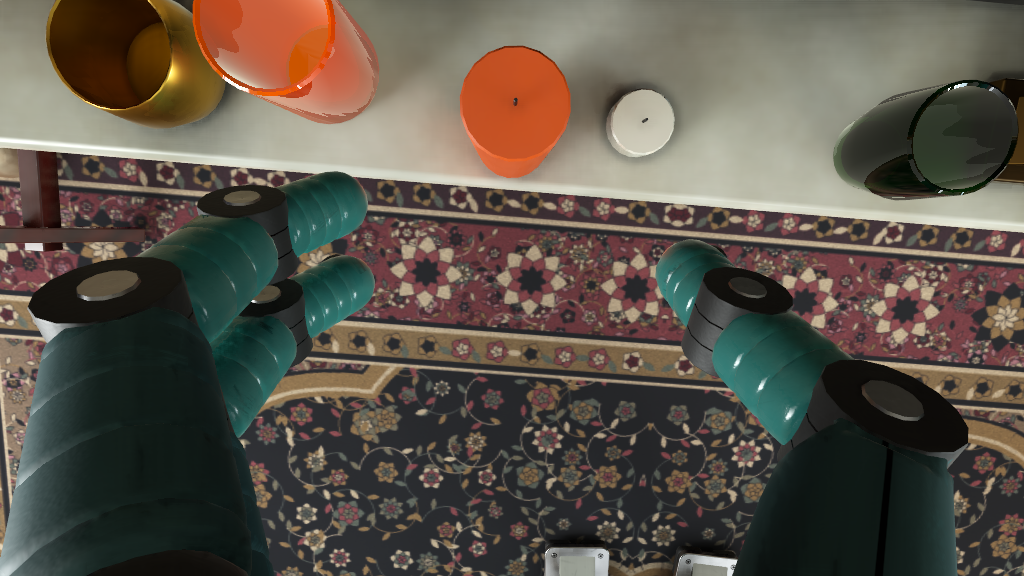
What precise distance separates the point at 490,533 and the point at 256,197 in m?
0.777

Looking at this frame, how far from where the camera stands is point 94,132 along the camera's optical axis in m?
0.302

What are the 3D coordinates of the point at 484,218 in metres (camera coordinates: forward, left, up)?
(0.684, 0.038, 0.097)

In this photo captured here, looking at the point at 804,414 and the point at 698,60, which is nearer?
the point at 804,414

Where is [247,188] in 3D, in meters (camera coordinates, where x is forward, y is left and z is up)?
(0.102, 0.055, 0.021)

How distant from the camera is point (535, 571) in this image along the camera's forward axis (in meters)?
0.776

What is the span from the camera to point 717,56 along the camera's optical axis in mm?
299

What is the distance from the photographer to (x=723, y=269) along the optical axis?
11.0 cm

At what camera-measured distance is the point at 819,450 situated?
0.069 m

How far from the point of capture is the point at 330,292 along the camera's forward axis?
0.119 metres

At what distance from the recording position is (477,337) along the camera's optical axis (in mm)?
712

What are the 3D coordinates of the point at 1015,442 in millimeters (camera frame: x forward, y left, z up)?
(748, -768, -236)

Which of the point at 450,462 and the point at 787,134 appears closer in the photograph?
the point at 787,134

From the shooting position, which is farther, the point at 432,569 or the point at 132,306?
the point at 432,569

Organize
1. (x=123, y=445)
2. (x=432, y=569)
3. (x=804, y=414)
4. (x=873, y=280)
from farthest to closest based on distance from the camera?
(x=432, y=569) > (x=873, y=280) > (x=804, y=414) > (x=123, y=445)

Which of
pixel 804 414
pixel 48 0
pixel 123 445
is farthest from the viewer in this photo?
pixel 48 0

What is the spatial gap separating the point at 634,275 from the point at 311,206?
2.077 ft

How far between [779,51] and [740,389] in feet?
0.942

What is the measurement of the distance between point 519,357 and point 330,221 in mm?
622

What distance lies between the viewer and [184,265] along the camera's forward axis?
0.252 ft

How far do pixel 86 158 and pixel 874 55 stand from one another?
0.879m

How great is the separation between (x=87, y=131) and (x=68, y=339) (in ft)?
1.094

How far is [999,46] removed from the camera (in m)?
0.300
